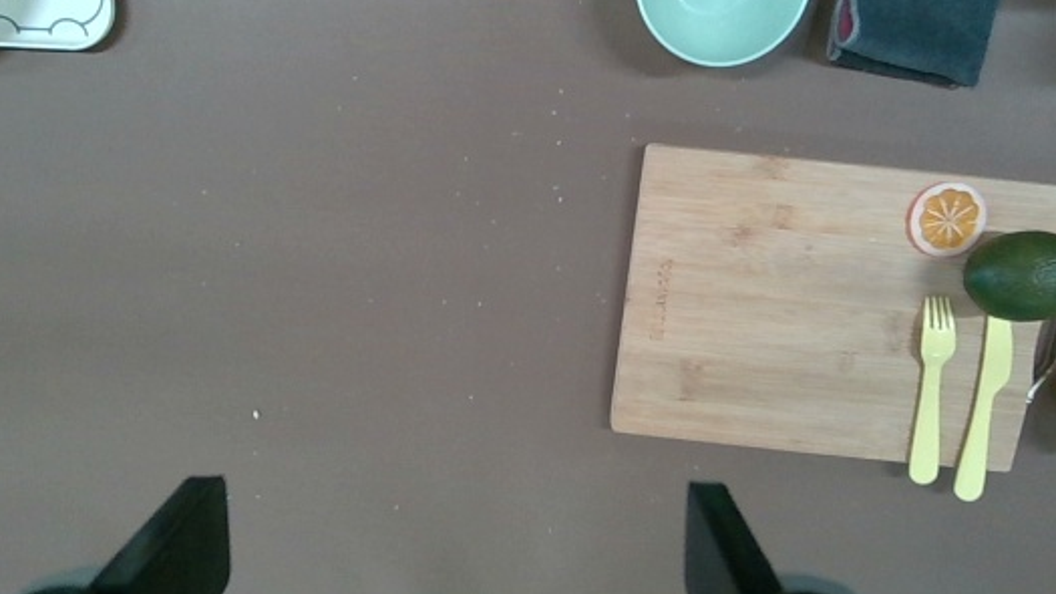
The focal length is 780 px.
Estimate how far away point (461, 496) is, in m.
0.68
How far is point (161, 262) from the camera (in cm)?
65.0
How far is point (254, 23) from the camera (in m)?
0.61
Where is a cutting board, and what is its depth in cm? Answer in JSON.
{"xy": [777, 274], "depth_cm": 60.9}
